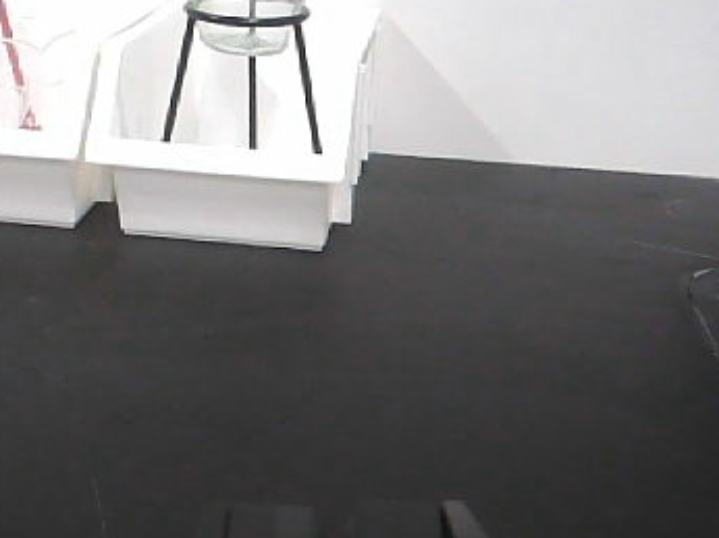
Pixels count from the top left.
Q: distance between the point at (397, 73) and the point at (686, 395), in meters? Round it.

0.40

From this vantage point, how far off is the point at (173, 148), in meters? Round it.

0.61

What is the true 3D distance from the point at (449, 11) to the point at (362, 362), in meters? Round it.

0.37

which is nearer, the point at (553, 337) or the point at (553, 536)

point at (553, 536)

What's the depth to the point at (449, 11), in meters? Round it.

0.79

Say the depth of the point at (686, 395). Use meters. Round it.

0.52

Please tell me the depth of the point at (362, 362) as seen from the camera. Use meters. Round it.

0.53

